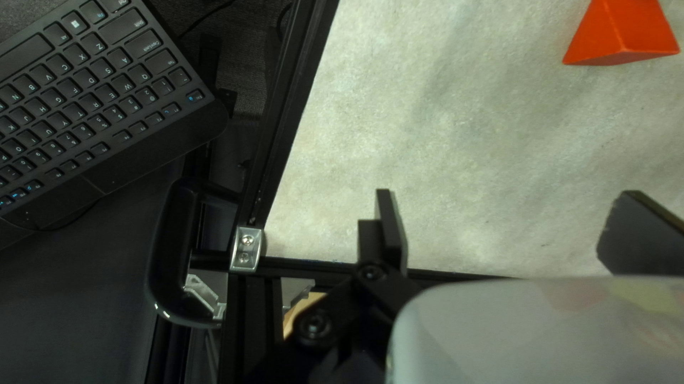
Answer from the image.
How long is the corner bracket in reality? No need to be exact. -> ~34 millimetres
Depth of the red block from the viewer? No need to be exact. -> ~202 millimetres
farther from camera: the corner bracket or the keyboard? -> the keyboard
how wide would u say the corner bracket is
No need to be exact. -> ~20 millimetres
